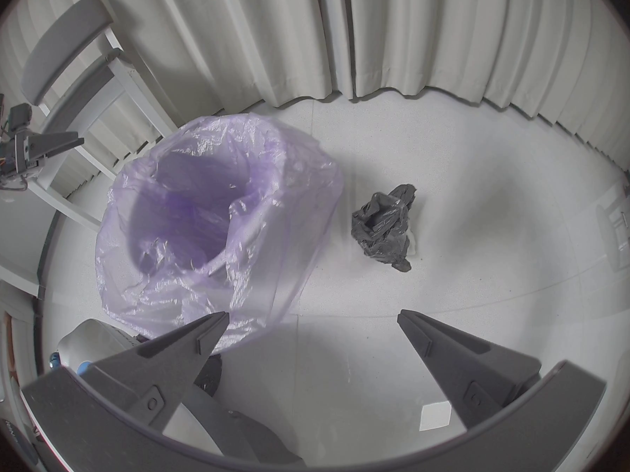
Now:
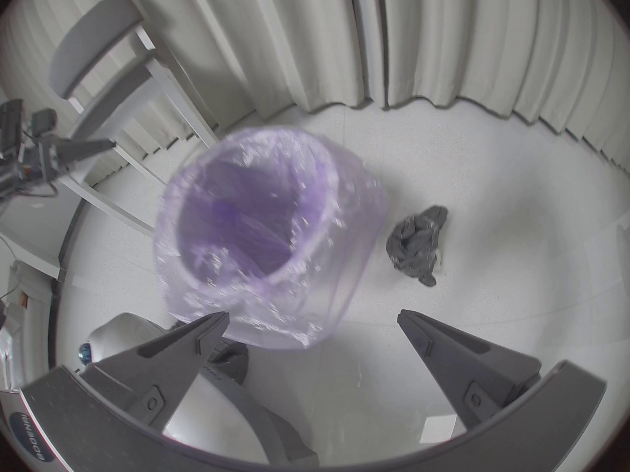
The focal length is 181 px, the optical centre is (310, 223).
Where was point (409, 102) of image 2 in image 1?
[377, 93]
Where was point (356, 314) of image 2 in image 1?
[329, 307]
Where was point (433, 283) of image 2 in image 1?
[408, 268]
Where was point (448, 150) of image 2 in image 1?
[417, 137]
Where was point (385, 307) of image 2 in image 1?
[359, 297]
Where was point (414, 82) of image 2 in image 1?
[382, 73]
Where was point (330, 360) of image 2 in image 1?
[306, 359]
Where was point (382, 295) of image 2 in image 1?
[355, 285]
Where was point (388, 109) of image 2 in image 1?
[356, 101]
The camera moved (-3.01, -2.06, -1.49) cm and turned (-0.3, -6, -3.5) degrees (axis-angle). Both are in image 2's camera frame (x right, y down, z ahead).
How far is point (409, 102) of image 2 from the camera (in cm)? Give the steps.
In image 1: (377, 93)
Lens distortion: too large to triangulate
Depth ~ 56.7 cm
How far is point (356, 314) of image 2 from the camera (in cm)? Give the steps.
In image 1: (329, 307)
Lens distortion: too large to triangulate
Depth ~ 32.5 cm
